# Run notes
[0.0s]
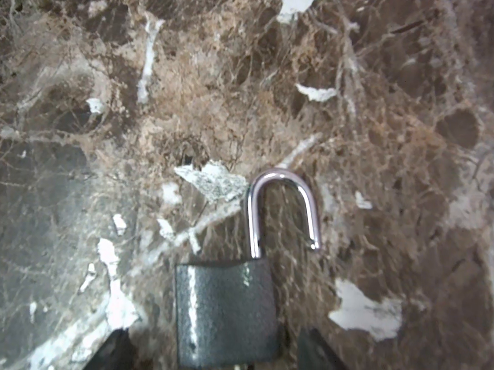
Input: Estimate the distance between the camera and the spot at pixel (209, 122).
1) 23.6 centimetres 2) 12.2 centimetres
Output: 2)
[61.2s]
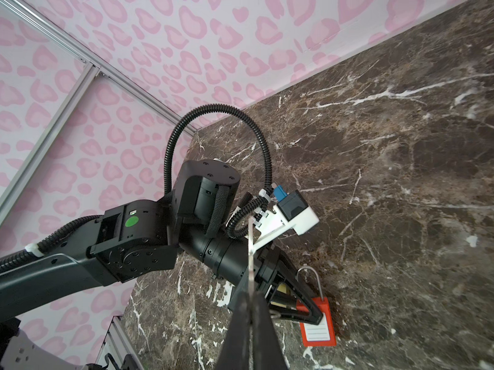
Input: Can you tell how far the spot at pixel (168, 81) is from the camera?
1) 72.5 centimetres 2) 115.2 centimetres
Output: 1)
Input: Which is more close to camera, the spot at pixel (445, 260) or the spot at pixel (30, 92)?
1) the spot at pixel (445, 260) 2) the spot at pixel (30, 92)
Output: 1)
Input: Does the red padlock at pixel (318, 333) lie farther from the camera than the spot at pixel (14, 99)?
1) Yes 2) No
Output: 2)
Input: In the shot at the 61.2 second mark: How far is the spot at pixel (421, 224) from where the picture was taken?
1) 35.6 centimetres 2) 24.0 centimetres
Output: 2)
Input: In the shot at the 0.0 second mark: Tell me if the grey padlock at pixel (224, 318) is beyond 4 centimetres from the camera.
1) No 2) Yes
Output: 2)
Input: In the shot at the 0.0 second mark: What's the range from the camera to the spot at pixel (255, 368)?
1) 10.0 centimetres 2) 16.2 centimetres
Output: 1)
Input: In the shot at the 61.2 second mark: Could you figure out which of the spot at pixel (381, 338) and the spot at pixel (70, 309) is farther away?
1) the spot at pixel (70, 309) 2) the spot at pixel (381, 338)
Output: 1)
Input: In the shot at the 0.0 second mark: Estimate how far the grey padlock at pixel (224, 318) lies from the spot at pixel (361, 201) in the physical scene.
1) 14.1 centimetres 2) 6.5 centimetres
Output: 2)
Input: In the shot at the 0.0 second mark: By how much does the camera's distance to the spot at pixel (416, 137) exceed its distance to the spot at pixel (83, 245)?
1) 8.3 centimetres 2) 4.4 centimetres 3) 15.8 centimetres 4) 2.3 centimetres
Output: 4)
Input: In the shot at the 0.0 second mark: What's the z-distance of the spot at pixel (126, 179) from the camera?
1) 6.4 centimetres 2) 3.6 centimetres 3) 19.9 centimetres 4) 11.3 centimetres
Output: 4)
